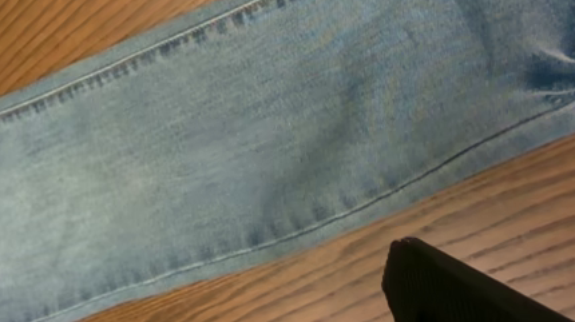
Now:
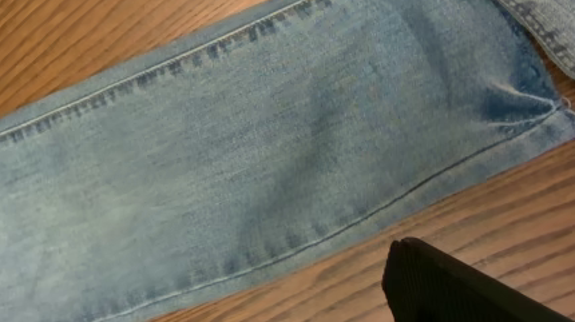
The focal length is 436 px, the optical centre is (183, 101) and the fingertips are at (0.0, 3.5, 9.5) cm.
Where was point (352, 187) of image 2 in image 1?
[382, 159]
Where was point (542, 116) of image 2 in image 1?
out of view
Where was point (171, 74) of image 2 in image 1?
[195, 42]
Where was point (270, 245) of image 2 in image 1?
[296, 217]
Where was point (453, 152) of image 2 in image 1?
[493, 123]
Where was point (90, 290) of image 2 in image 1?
[113, 259]
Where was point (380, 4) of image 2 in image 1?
out of view
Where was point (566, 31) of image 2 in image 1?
out of view
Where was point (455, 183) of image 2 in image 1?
[494, 155]
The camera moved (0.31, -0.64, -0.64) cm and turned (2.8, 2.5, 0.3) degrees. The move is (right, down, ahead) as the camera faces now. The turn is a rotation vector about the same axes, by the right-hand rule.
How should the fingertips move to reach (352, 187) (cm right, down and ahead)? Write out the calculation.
Match in image 1: (382, 159)
Lens distortion: small
With the camera's turn undone = (382, 159) rotated by (-2.8, -2.5, -0.3) degrees = (361, 179)
Shift in x = 361 − 352 = 9 px, too small to triangulate
Estimated depth ≈ 25.5 cm
Right of the camera = (x − centre x) × depth / focal length = (352 − 183) × 25.5 / 436 = 9.9 cm
Down from the camera = (y − centre y) × depth / focal length = (187 − 101) × 25.5 / 436 = 5.0 cm
Offset = (right, down, depth) − fingertips = (9.9, 5.0, 25.5) − (0.0, 3.5, 9.5) = (9.9, 1.5, 16.0) cm
Between the fingers? no
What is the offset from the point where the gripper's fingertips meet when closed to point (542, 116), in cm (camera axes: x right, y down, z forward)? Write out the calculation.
Match in image 1: out of view, so can't triangulate
Estimated depth ≈ 22.1 cm
Right of the camera ≈ 18.5 cm
Down from the camera ≈ 0.8 cm
Offset = (right, down, depth) − fingertips = (18.5, 0.8, 22.1) − (0.0, 3.5, 9.5) = (18.5, -2.7, 12.6) cm
Between the fingers? no
